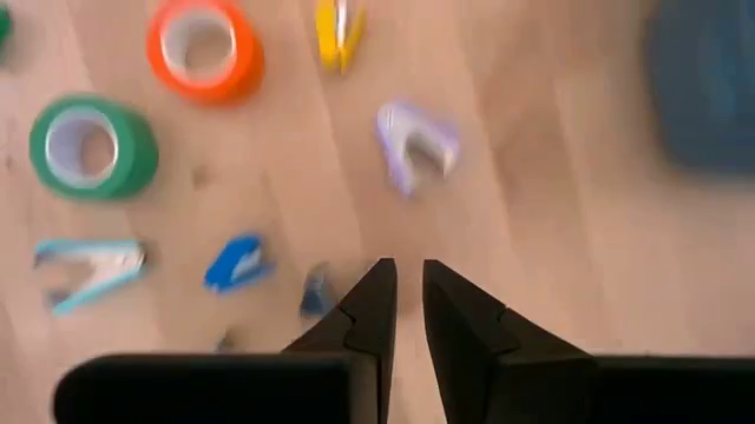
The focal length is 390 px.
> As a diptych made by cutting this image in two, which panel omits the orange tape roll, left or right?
right
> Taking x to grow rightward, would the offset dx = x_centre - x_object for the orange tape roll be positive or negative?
positive
